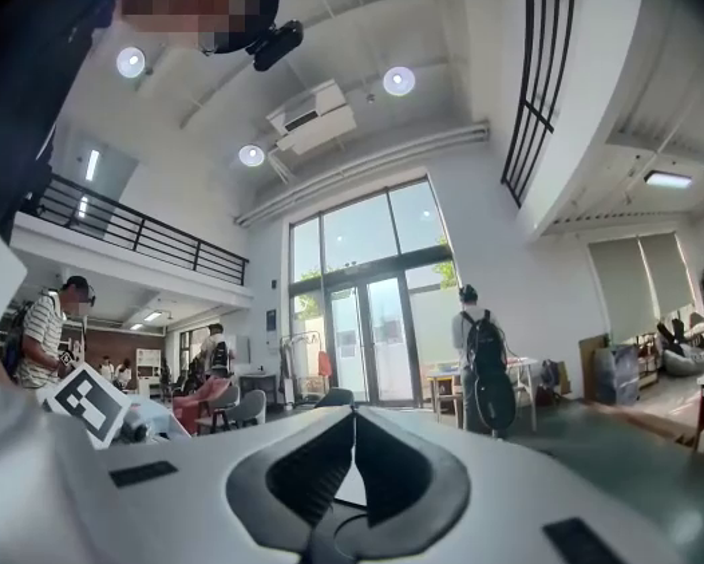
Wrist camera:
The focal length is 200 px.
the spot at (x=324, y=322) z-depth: 399 centimeters
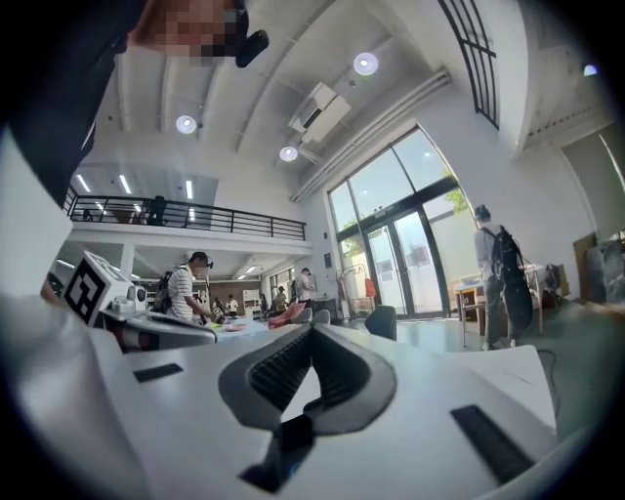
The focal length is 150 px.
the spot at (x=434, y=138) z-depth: 229 centimeters
